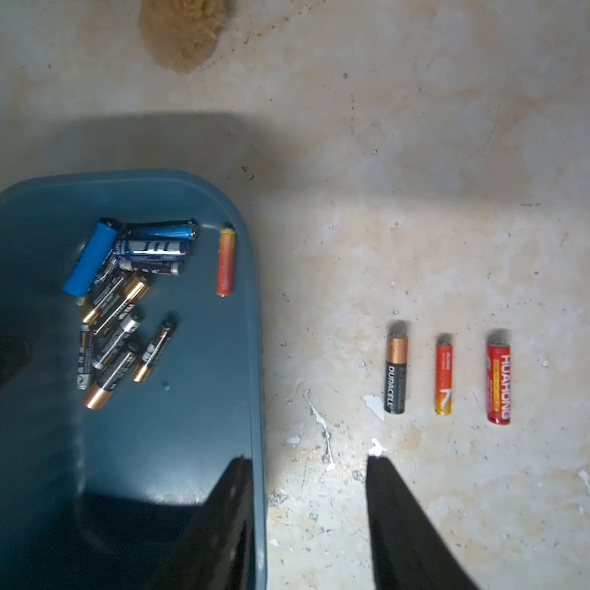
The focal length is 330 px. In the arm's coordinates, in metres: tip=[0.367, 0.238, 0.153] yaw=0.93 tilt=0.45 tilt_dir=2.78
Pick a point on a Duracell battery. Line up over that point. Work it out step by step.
Duracell battery: at (99, 392)
Going straight down, the gripper lands at: (326, 362)
Error right in the picture ≈ -0.163 m
Error up in the picture ≈ -0.023 m
Picture right, in the arm's axes = (cos(yaw), sin(yaw)) = (cos(0.93), sin(0.93)) = (0.598, 0.802)
Picture up, in the arm's axes = (-sin(yaw), cos(yaw)) = (-0.802, 0.598)
Move = error right · picture right + error up · picture up = -0.163 · (0.598, 0.802) + (-0.023) · (-0.802, 0.598) = (-0.079, -0.144) m
Goal = tip + move = (0.367, 0.238) + (-0.079, -0.144) = (0.288, 0.094) m
Length of the move = √((-0.079)² + (-0.144)²) = 0.164 m
Lined up to begin with (within 0.02 m)? 0.164 ≥ 0.02, so no
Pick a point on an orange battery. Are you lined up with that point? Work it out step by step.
Orange battery: at (443, 349)
Going straight down, the gripper lands at: (326, 362)
Error right in the picture ≈ 0.076 m
Error up in the picture ≈ 0.013 m
Picture right, in the arm's axes = (cos(yaw), sin(yaw)) = (cos(0.93), sin(0.93)) = (0.598, 0.802)
Picture up, in the arm's axes = (-sin(yaw), cos(yaw)) = (-0.802, 0.598)
Move = error right · picture right + error up · picture up = 0.076 · (0.598, 0.802) + 0.013 · (-0.802, 0.598) = (0.035, 0.069) m
Goal = tip + move = (0.367, 0.238) + (0.035, 0.069) = (0.402, 0.307) m
Length of the move = √(0.035² + 0.069²) = 0.077 m
Lined up (within 0.02 m)? 0.077 ≥ 0.02, so no
